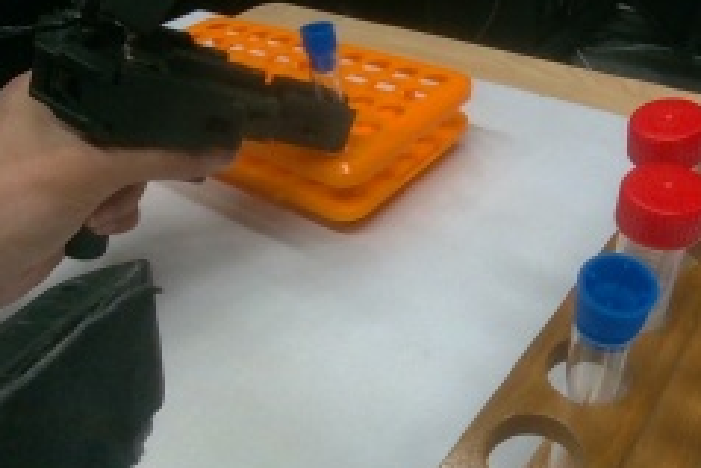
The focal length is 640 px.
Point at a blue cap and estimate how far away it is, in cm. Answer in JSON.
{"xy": [617, 284], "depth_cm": 13.8}
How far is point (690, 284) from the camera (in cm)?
18.8
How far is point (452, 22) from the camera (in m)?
1.631
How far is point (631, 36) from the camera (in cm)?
202.2
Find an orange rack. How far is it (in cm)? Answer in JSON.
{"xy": [407, 95], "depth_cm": 38.2}
